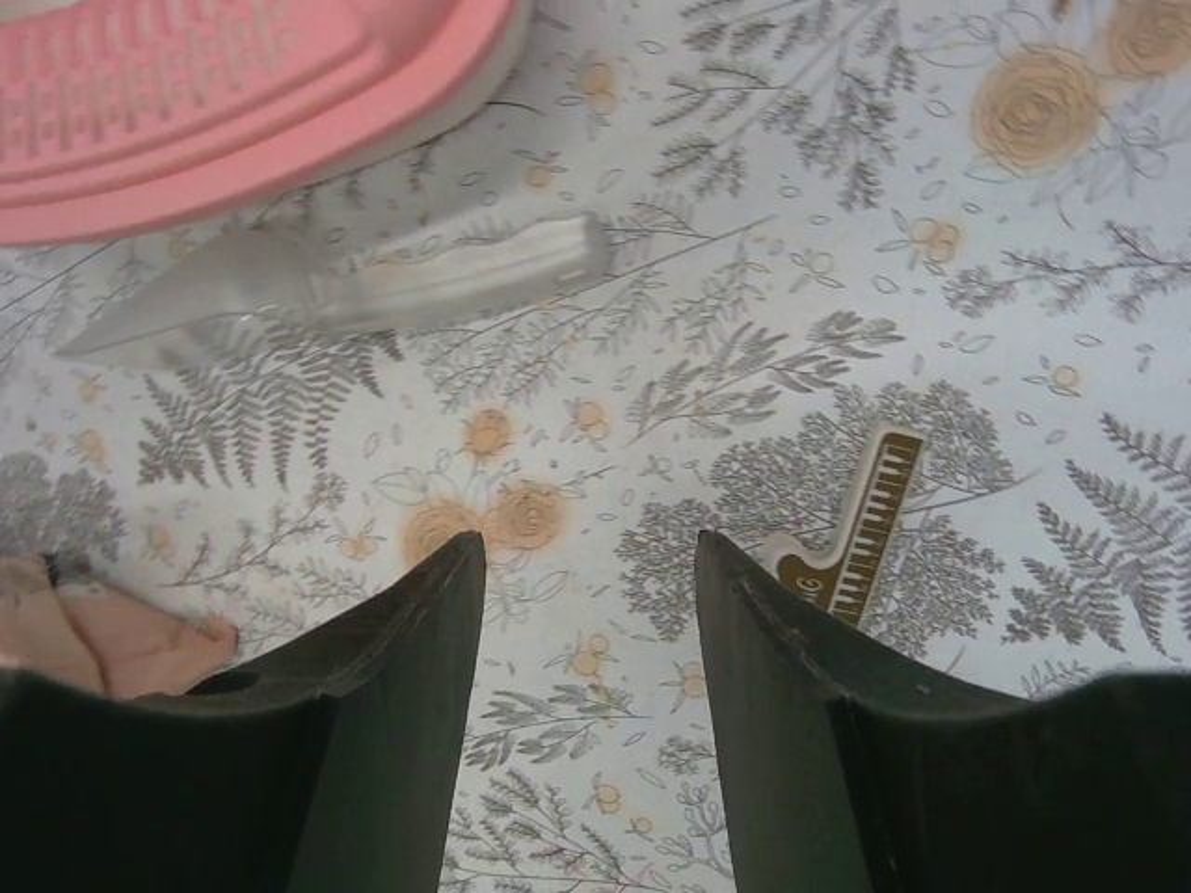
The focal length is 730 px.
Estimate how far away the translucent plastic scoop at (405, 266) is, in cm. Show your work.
Real size ~ 20.3 cm
Edges: (96, 319), (604, 233)
Apparent size = sqrt((604 - 96)**2 + (319 - 233)**2) = 515 px
Depth = focal length * real size / apparent size = 730 * 20.3 / 515 = 28.8 cm
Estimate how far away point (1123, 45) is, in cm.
24.2
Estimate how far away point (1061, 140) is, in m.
0.249
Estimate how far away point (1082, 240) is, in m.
0.251
